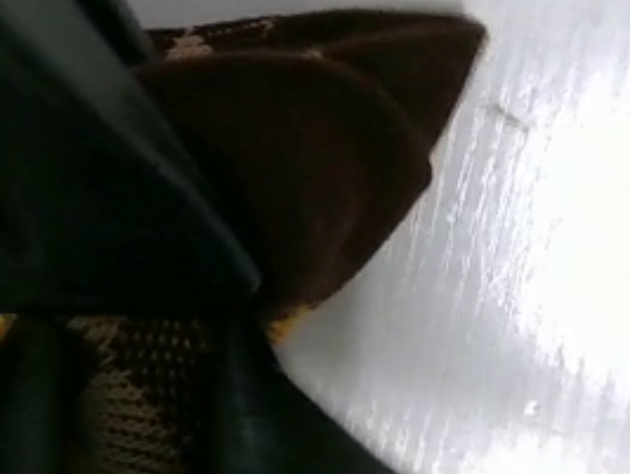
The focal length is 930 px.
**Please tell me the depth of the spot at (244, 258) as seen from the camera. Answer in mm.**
125 mm from the camera.

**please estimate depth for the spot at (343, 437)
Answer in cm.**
9.3 cm from the camera.

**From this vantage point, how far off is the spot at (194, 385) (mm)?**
Its depth is about 129 mm.

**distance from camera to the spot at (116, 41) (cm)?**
That's 12.7 cm.

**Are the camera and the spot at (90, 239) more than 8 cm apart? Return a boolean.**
True

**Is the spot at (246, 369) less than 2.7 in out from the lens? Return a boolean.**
False

